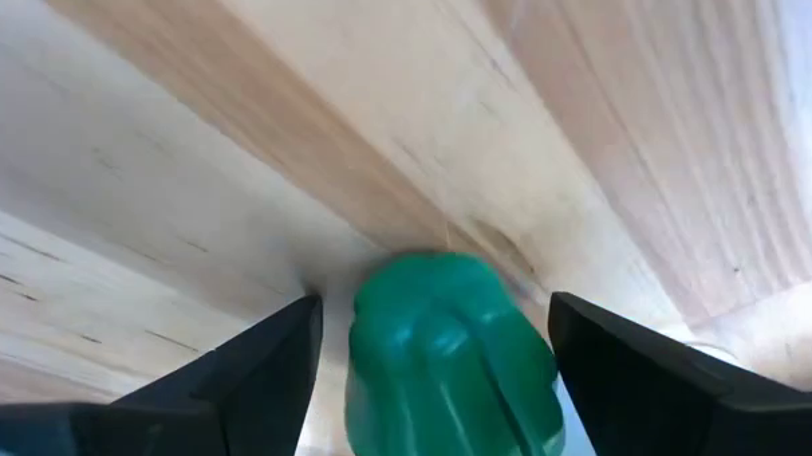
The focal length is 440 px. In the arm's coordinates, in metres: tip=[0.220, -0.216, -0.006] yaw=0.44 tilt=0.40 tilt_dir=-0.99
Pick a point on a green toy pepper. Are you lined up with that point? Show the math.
Green toy pepper: pixel (454, 409)
Where the gripper would land: (441, 311)
Offset right in the image ≈ -0.002 m
Offset up in the image ≈ 0.005 m (measured in the arm's xy plane; from this camera angle, the point appears below the landing spot)
Image right, in the arm's axes = (cos(yaw), sin(yaw)) = (cos(0.44), sin(0.44)) = (0.905, 0.426)
Image up, in the arm's axes = (-sin(yaw), cos(yaw)) = (-0.426, 0.905)
Move = offset right × image right + offset up × image up = -0.002 × (0.905, 0.426) + 0.005 × (-0.426, 0.905) = (-0.004, 0.004) m
New position = tip + move = (0.220, -0.216) + (-0.004, 0.004) = (0.216, -0.212) m
Distance to move = √((-0.004)² + 0.004²) = 0.006 m
Lined up (within 0.02 m)? 0.006 < 0.02, so yes
